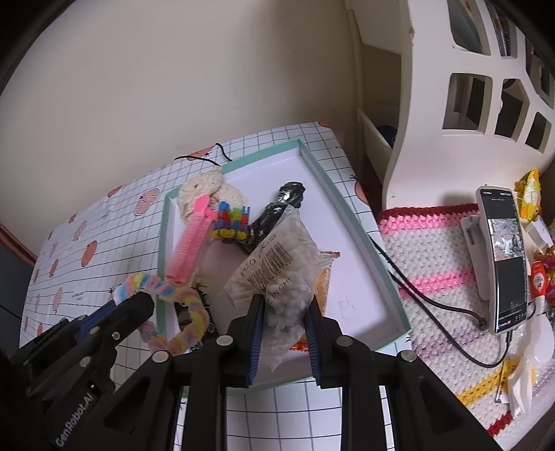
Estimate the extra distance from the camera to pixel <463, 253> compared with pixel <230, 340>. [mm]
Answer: Around 113 mm
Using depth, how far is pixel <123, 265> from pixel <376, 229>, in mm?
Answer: Around 381 mm
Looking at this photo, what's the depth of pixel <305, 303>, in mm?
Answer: Around 103 mm
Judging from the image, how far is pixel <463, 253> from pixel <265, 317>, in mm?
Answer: Around 248 mm
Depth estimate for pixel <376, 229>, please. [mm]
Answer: Around 226 mm
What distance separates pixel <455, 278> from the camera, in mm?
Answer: Around 181 mm
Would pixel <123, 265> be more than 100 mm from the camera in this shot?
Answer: Yes
